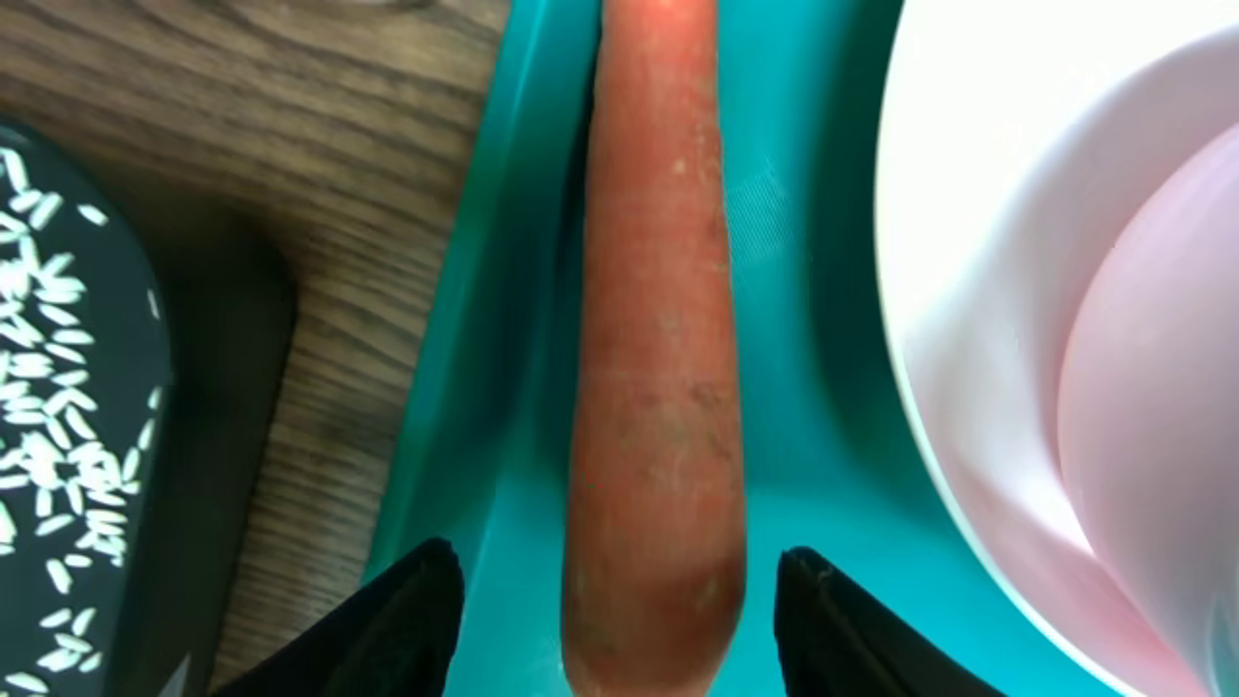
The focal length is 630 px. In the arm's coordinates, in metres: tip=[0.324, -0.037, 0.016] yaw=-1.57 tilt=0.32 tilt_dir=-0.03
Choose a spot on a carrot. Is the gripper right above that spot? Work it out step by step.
Carrot: at (655, 486)
Spot straight below the gripper: (615, 572)
Gap right in the picture ≈ 0.005 m
Gap up in the picture ≈ 0.019 m
Picture right, in the arm's axes = (cos(yaw), sin(yaw)) = (cos(-1.57), sin(-1.57)) = (0.001, -1.000)
Picture up, in the arm's axes = (-sin(yaw), cos(yaw)) = (1.000, 0.001)
Move = gap right × picture right + gap up × picture up = 0.005 × (0.001, -1.000) + 0.019 × (1.000, 0.001) = (0.019, -0.005) m
Goal = tip + move = (0.324, -0.037) + (0.019, -0.005) = (0.343, -0.042) m
Length of the move = √(0.019² + (-0.005)²) = 0.01965 m
Lined up (within 0.02 m)? 0.01965 < 0.02, so yes
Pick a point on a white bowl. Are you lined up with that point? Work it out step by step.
White bowl: at (1059, 97)
Spot straight below the gripper: (615, 572)
Gap right in the picture ≈ 0.070 m
Gap up in the picture ≈ 0.073 m
Picture right, in the arm's axes = (cos(yaw), sin(yaw)) = (cos(-1.57), sin(-1.57)) = (0.001, -1.000)
Picture up, in the arm's axes = (-sin(yaw), cos(yaw)) = (1.000, 0.001)
Move = gap right × picture right + gap up × picture up = 0.070 × (0.001, -1.000) + 0.073 × (1.000, 0.001) = (0.073, -0.070) m
Goal = tip + move = (0.324, -0.037) + (0.073, -0.070) = (0.397, -0.107) m
Length of the move = √(0.073² + (-0.070)²) = 0.101 m
Lined up (within 0.02 m)? 0.101 ≥ 0.02, so no
